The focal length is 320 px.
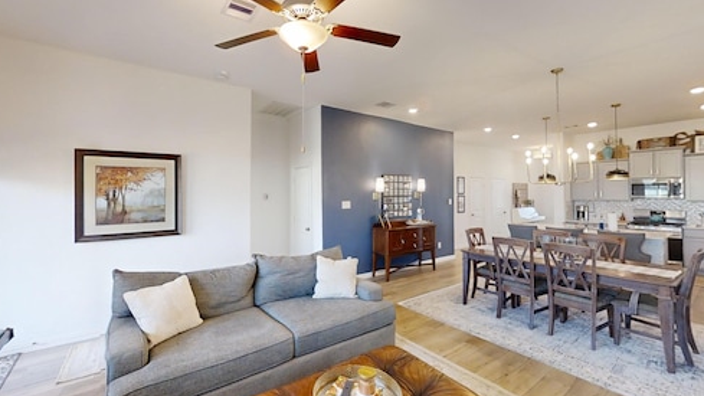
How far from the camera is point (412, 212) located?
6.39 metres

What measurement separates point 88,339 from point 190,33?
3147 mm

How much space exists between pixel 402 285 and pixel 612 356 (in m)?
2.57

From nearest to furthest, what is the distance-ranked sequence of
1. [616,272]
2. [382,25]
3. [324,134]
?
1. [382,25]
2. [616,272]
3. [324,134]

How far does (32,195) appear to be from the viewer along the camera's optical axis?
2.89 metres

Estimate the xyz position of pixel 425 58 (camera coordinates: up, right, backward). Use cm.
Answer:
(144, 74, -329)

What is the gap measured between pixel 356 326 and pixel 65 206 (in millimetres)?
3065

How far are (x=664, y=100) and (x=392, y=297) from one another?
16.1 ft

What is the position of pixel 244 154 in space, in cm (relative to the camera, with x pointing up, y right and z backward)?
(58, -145, -416)

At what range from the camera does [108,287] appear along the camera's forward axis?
3258mm

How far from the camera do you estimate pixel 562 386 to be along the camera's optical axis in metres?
2.55

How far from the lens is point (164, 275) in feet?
8.12

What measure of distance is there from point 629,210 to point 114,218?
8996 mm

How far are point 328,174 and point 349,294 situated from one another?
253 centimetres

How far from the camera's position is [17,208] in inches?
111

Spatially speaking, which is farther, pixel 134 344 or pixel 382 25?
pixel 382 25

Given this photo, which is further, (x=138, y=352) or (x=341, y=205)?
(x=341, y=205)

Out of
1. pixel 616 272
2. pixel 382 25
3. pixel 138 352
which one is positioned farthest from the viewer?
pixel 616 272

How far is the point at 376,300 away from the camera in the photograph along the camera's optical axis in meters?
2.97

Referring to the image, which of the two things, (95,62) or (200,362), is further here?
(95,62)

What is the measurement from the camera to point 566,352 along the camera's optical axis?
305 cm

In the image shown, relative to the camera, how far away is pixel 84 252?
3.14m

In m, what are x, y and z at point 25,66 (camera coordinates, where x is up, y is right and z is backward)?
(1.25, -3.11, -2.83)
